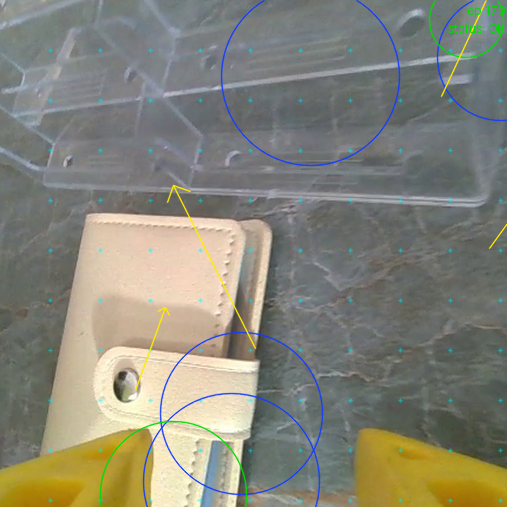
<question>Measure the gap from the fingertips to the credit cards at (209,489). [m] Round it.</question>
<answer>0.05 metres</answer>
